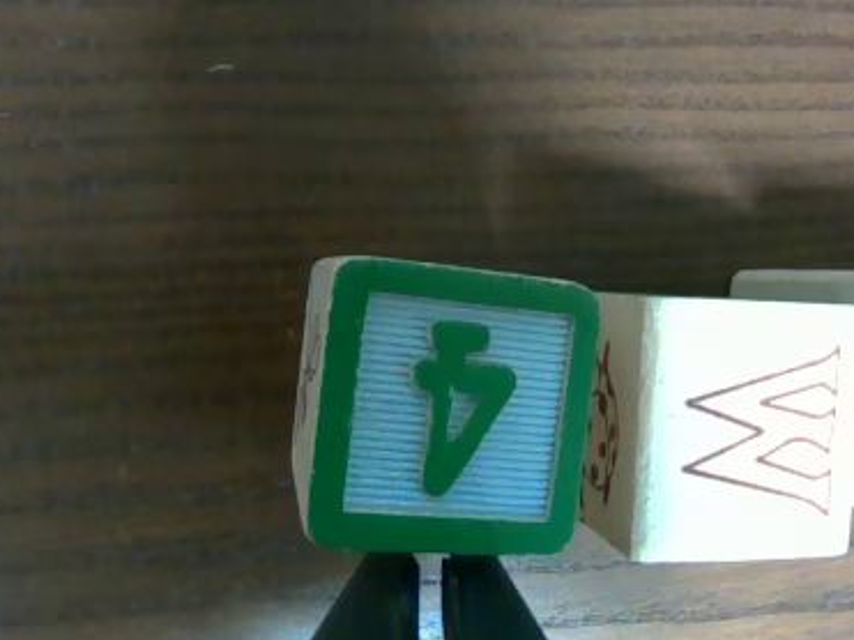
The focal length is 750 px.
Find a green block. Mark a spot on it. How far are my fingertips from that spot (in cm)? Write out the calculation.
Where the fingertips would meet: pixel (423, 571), depth ≈ 9.5 cm
Green block: pixel (450, 348), depth ≈ 7.6 cm
Forward = object depth − fingertip depth = 7.6 − 9.5 = -1.9 cm
Right of the fingertips ≈ 0.3 cm
Down from the fingertips ≈ -2.9 cm
Distance = √(forward² + right² + down²) = √((-1.9)² + 0.3² + (-2.9)²) = 3.5 cm
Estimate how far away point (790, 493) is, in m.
0.09
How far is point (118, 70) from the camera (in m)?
0.10
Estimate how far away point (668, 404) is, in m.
0.09
